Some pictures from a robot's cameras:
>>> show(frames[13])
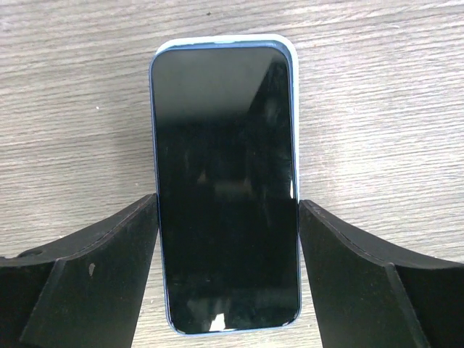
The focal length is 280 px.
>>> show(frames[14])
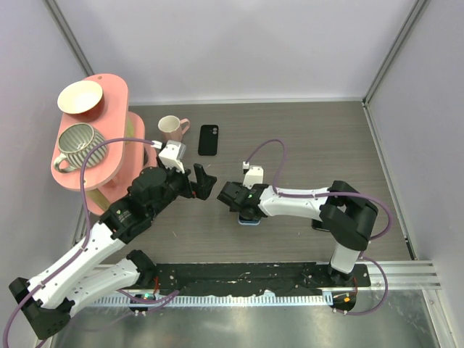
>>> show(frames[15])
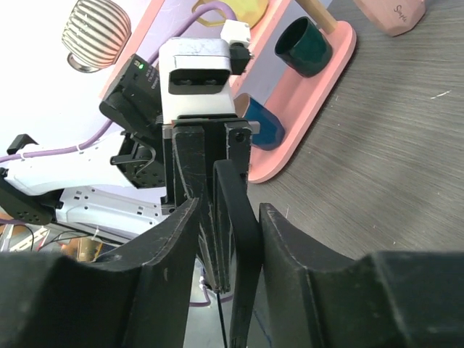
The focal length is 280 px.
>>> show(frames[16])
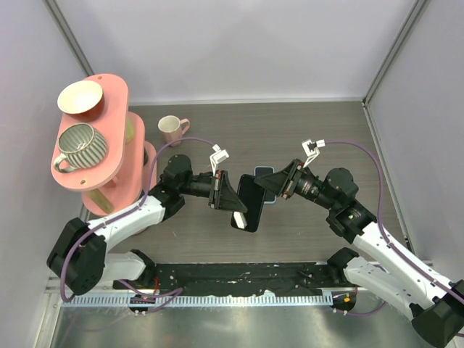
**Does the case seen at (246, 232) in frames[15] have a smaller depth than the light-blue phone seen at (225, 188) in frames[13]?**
yes

